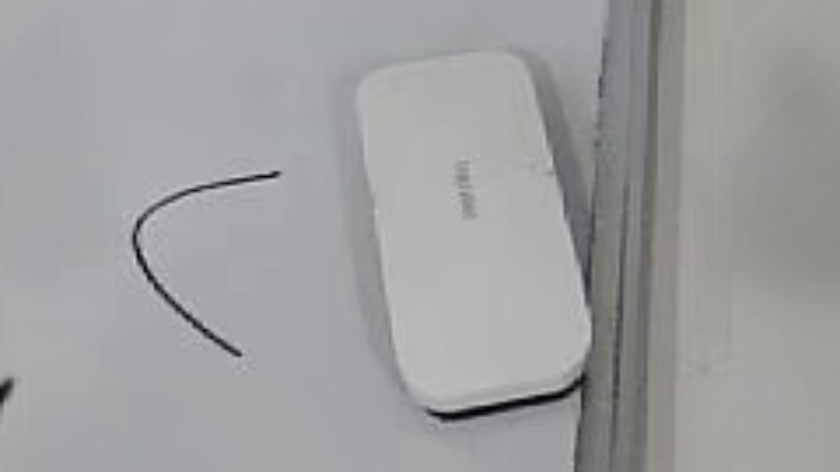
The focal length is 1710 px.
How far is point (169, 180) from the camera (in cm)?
61.8
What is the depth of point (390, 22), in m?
0.662
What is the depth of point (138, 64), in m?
0.654
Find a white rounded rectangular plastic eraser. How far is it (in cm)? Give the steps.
Pixel: (474, 229)
Edge pixels: (380, 246), (566, 215)
Apparent span = sqrt((566 - 380)^2 + (246 - 215)^2) = 189 px
Actual span ≈ 6.2 cm
Depth = focal length * actual span / apparent span = 1710 * 6.2 / 189 = 56.1 cm
